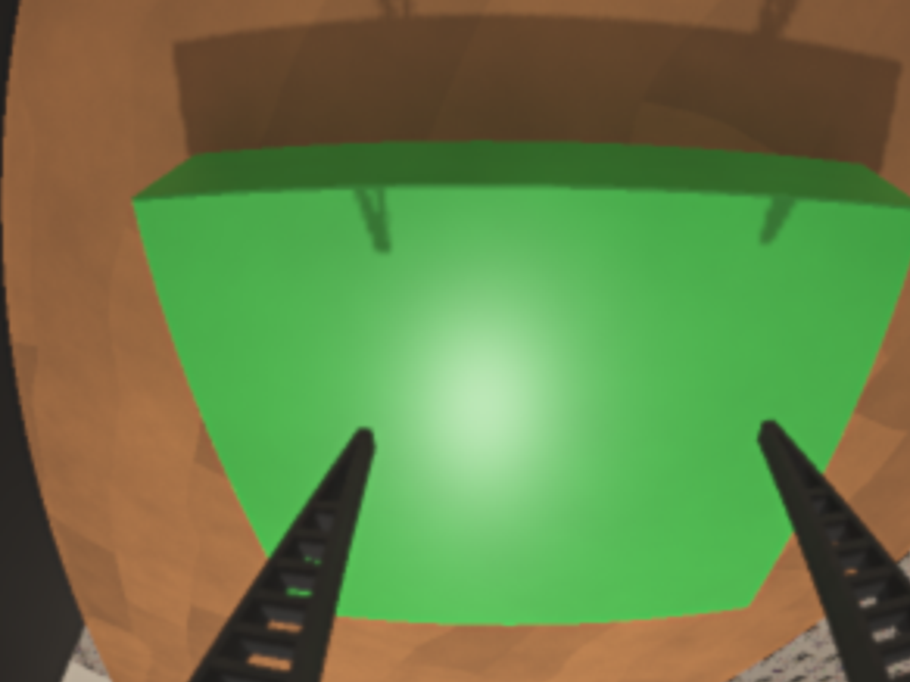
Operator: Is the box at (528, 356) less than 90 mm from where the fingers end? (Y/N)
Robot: Y.
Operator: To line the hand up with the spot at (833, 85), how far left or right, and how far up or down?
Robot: Right: 88 mm, up: 71 mm.
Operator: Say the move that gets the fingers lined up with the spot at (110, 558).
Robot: Left: 296 mm, down: 212 mm.
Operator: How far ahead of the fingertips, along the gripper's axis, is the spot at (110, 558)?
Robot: 77 mm.
